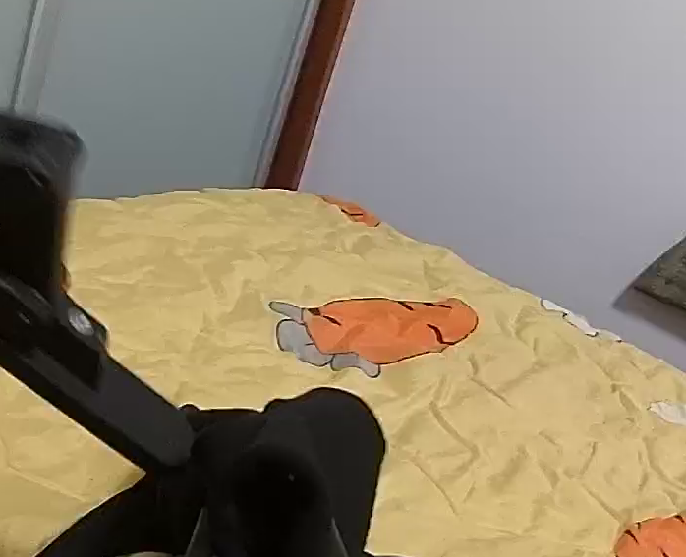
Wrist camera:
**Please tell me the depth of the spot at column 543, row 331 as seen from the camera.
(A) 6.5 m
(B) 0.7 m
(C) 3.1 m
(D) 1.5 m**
B

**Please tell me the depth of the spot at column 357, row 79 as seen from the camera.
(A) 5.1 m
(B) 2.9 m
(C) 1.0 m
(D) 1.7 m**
D

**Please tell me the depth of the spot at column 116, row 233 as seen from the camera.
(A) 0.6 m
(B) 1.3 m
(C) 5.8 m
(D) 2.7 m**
A

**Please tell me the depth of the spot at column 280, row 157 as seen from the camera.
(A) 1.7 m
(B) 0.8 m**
A

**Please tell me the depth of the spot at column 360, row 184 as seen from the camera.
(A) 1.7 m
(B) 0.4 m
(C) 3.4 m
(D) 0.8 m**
A

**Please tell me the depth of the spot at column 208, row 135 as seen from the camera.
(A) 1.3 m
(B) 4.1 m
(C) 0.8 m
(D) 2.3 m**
A

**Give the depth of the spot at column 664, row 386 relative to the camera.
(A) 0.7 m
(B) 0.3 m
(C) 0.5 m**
A

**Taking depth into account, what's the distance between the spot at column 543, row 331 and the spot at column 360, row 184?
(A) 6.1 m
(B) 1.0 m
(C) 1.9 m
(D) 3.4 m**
B

